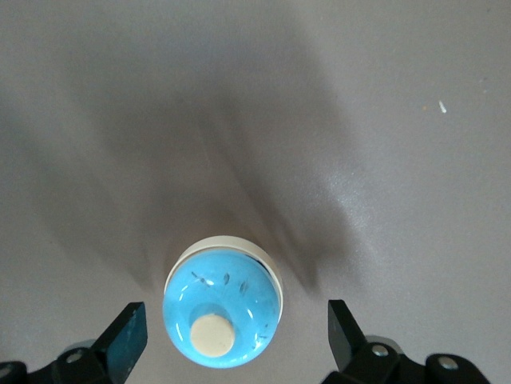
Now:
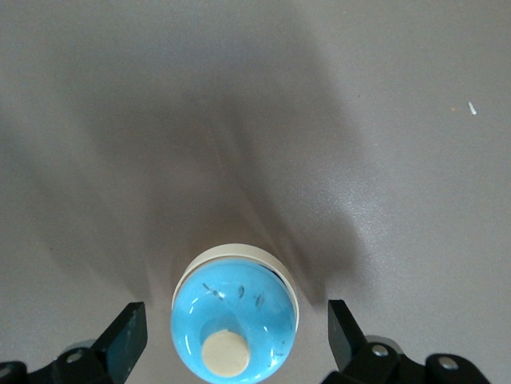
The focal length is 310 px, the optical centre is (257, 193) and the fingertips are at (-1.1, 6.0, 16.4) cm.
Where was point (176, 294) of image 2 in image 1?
[168, 281]
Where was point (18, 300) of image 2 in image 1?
[21, 290]
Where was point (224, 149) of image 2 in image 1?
[219, 146]
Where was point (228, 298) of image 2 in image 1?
[214, 285]
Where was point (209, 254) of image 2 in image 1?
[200, 244]
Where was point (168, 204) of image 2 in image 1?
[163, 197]
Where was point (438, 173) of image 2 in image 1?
[412, 167]
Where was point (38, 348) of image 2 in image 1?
[40, 335]
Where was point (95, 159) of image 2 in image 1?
[97, 153]
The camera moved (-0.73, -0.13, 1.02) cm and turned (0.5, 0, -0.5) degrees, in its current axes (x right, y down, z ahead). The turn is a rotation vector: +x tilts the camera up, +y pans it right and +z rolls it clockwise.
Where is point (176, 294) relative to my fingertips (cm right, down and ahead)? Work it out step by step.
Same point in image 1: (168, 281)
Lens distortion: small, but the parallax is too slight for a reliable depth
Depth: about 14.8 cm
Right of the camera = (x - centre x) * depth / focal length = (176 - 257) * 14.8 / 310 = -3.9 cm
Down from the camera = (y - centre y) * depth / focal length = (294 - 193) * 14.8 / 310 = 4.8 cm
From the fingertips = (right, down, depth) - fingertips = (-3.9, 4.8, 14.8) - (-1.1, 6.0, 16.4) = (-2.8, -1.2, -1.6) cm
Between the fingers? maybe
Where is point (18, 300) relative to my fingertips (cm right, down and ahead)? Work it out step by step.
Same point in image 1: (21, 290)
Lens distortion: small
Without the rotation = (21, 290) rotated by (-0.5, 0, 0.5) degrees = (20, 291)
Shift in y = 291 - 300 = -9 px, too small to triangulate
Depth: about 16.6 cm
Right of the camera = (x - centre x) * depth / focal length = (18 - 257) * 16.6 / 310 = -12.8 cm
Down from the camera = (y - centre y) * depth / focal length = (300 - 193) * 16.6 / 310 = 5.7 cm
From the fingertips = (right, down, depth) - fingertips = (-12.8, 5.7, 16.6) - (-1.1, 6.0, 16.4) = (-11.7, -0.3, 0.2) cm
Between the fingers? no
